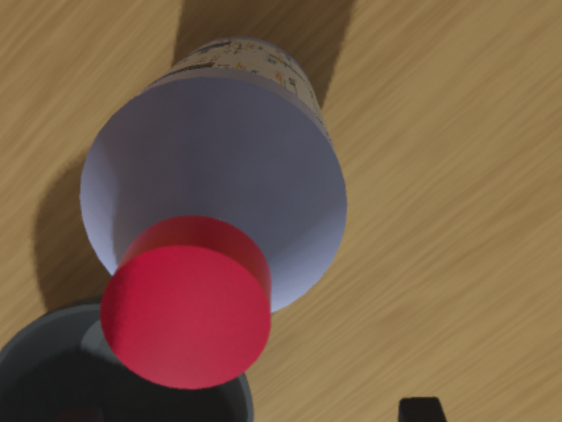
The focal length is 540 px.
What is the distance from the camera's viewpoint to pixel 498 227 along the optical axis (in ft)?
0.906

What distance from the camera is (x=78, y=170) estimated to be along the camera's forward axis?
26.3cm

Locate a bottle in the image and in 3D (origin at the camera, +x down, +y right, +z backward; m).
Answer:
(223,170), at (-0.008, -0.012, -0.116)

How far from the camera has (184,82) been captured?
0.429ft

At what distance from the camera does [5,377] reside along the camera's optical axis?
10.35 inches

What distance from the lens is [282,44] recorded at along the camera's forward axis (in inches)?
9.51

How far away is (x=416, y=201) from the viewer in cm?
27.0

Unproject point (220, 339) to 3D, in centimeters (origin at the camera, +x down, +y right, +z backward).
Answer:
(2.3, -1.1, -9.8)

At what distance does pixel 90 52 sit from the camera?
24.3 centimetres

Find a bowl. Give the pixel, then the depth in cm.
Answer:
[139,413], 31.1 cm

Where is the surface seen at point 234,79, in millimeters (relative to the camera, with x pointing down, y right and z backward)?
(-31, -11, -131)

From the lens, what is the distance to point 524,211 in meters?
0.273
